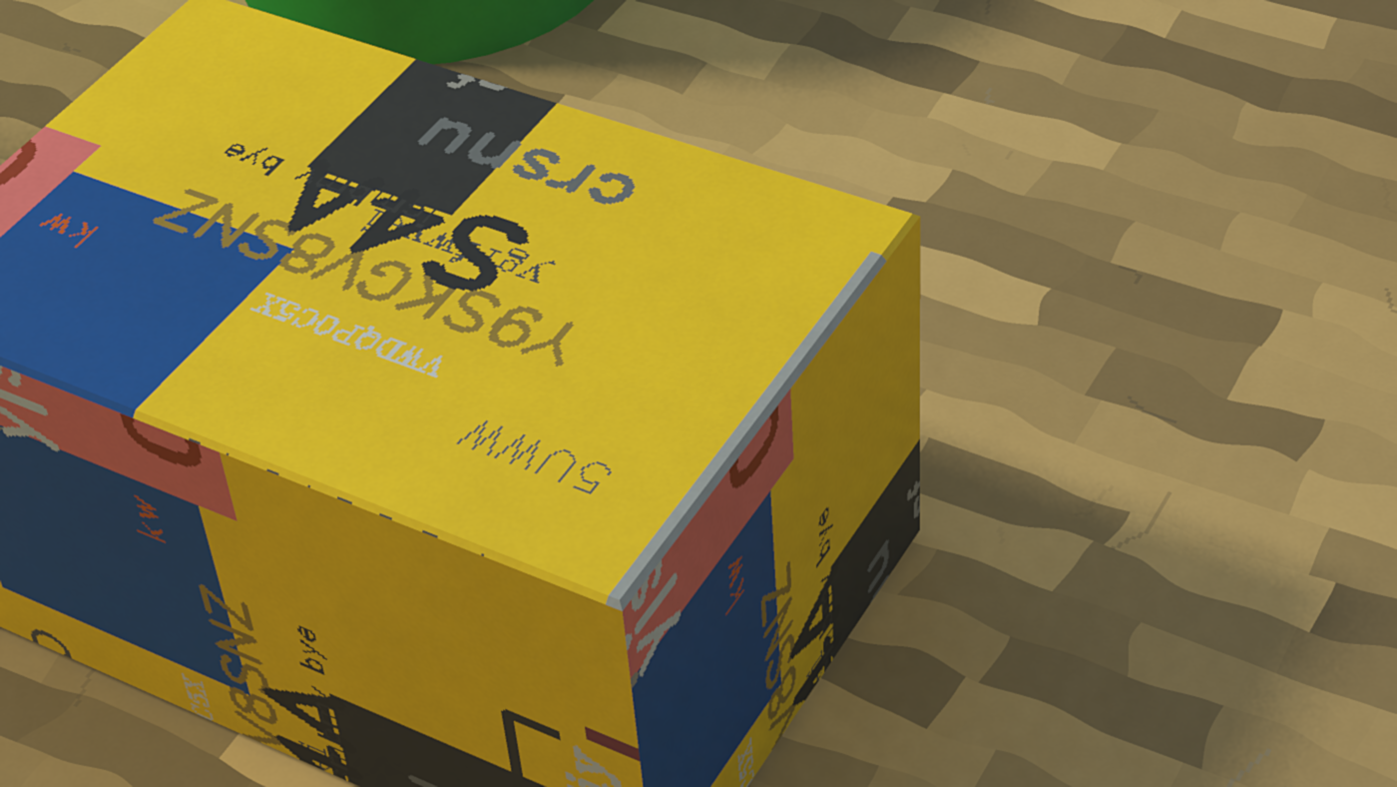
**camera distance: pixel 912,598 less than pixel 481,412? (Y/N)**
N.

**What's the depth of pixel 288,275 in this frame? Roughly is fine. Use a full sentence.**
The scene depth at pixel 288,275 is 361 mm.

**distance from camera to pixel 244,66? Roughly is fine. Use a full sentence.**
The camera sees pixel 244,66 at a depth of 396 mm.

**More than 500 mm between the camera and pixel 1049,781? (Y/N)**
N.

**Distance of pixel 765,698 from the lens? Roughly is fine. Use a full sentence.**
The depth of pixel 765,698 is 369 mm.

